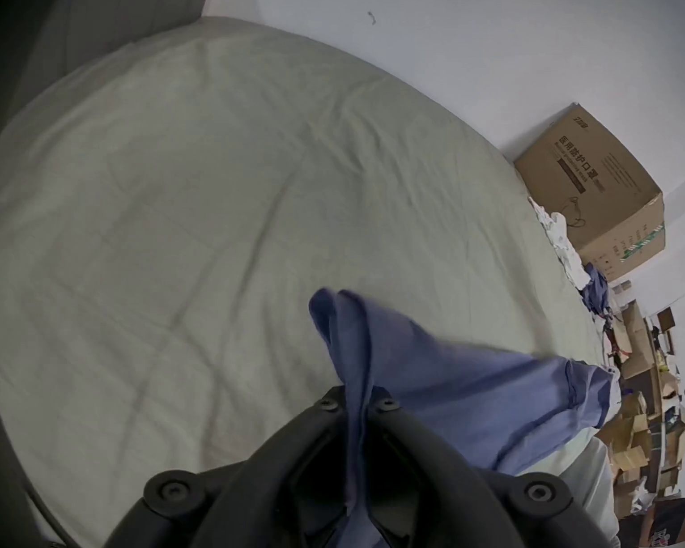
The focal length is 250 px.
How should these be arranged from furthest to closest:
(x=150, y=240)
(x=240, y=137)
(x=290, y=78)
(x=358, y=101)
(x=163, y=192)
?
(x=358, y=101), (x=290, y=78), (x=240, y=137), (x=163, y=192), (x=150, y=240)

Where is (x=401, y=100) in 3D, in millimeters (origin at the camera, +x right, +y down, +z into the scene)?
(153, -479, 580)

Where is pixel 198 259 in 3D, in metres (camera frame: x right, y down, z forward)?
(-0.108, -0.011, 0.172)

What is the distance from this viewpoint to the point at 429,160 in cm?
43.3

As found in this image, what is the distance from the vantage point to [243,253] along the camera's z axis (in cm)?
19.0

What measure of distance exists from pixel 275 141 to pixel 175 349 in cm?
24.4

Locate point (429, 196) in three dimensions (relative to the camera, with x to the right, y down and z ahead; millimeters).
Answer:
(131, -118, 359)

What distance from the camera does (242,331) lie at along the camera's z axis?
16.4 centimetres

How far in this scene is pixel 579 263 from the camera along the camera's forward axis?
0.62 metres

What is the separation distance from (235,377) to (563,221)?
1.07 meters

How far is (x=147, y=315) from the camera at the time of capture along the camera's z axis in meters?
0.14

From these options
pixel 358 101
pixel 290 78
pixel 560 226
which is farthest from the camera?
pixel 560 226

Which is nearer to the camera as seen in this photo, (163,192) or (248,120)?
(163,192)

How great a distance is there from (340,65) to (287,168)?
54.6 centimetres

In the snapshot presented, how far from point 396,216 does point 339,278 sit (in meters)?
0.13

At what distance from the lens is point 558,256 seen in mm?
640

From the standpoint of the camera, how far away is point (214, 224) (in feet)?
0.62

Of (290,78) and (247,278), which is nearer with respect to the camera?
(247,278)

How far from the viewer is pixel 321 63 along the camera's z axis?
0.49 m

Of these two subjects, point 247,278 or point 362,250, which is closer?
point 247,278

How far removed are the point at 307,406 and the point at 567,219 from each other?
42.64 inches

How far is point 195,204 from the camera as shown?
0.625 feet

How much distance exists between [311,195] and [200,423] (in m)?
0.22
